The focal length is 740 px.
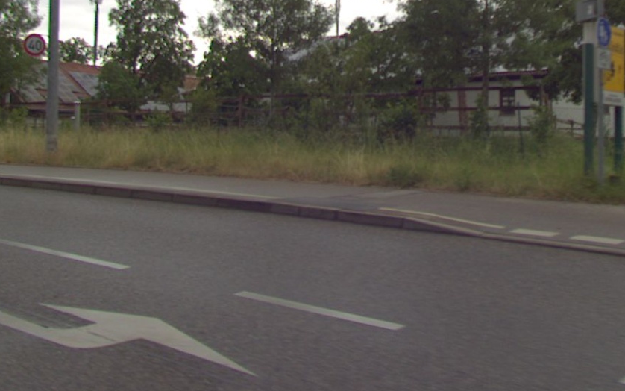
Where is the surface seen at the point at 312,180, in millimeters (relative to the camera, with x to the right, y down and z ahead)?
(1, -281, 13828)

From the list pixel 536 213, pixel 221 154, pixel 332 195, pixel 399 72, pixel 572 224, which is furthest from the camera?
pixel 399 72

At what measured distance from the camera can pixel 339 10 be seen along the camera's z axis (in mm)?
22958

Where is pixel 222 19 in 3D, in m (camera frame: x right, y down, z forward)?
(-2.70, -5.17, 22.16)

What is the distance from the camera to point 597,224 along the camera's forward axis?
835cm

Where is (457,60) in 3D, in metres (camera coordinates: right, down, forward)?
(3.66, -3.27, 18.30)

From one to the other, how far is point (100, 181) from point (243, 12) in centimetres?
923

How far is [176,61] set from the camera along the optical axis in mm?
61381

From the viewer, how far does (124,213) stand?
34.5 feet

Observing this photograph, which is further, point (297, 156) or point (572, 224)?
point (297, 156)

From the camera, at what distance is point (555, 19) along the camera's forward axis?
17333mm

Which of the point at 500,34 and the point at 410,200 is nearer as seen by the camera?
the point at 410,200

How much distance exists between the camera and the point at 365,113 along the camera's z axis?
19442 millimetres

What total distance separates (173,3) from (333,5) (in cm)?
4549

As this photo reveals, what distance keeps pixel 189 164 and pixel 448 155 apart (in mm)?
5635

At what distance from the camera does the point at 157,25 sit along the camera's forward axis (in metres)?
62.2

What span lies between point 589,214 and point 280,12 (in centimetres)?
1341

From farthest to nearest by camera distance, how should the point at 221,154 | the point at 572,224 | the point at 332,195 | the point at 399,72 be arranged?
1. the point at 399,72
2. the point at 221,154
3. the point at 332,195
4. the point at 572,224

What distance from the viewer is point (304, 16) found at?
2145cm

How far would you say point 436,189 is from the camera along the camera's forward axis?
12.0 m

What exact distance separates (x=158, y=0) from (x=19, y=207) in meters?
55.6

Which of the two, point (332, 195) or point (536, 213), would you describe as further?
point (332, 195)

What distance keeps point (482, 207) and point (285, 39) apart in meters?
12.5
